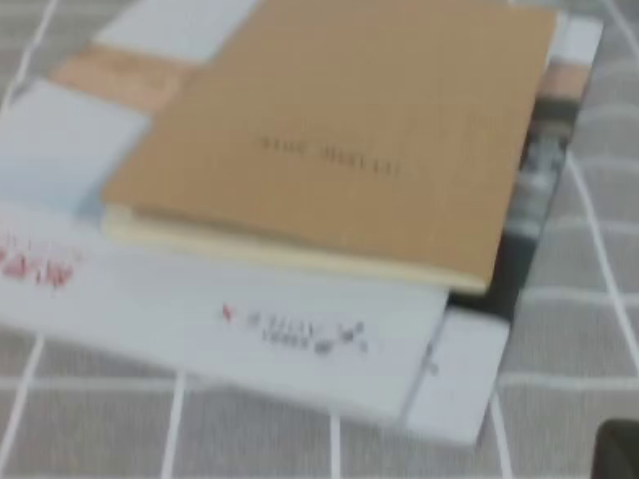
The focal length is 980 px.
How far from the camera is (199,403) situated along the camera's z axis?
0.303 meters

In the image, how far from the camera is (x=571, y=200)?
385 mm

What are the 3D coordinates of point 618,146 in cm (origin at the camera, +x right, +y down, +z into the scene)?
(12.3, -3.8, 41.5)

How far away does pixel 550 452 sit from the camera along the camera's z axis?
0.940 feet

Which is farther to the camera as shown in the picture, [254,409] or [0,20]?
[0,20]

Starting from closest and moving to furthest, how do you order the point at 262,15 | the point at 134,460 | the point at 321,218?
the point at 134,460, the point at 321,218, the point at 262,15

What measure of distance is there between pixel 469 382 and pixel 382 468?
0.043 metres

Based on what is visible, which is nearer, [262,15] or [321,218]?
[321,218]

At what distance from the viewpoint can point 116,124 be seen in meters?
0.426

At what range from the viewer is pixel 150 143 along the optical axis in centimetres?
39.5

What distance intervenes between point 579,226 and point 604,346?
65 millimetres

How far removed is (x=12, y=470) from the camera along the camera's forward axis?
0.282m

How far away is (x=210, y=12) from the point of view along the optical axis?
20.38 inches

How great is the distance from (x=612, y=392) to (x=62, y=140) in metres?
0.244

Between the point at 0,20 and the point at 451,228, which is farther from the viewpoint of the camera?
the point at 0,20

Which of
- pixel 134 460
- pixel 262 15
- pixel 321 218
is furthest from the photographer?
pixel 262 15

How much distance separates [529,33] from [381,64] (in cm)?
7.6

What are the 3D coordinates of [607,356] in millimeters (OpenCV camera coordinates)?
(92, 38, 318)

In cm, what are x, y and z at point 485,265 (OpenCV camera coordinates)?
(5.6, 0.9, 33.4)

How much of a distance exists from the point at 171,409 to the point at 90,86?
0.679 feet

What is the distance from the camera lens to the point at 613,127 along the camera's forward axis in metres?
0.429

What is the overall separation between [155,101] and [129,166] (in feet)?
0.227

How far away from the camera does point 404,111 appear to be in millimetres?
413
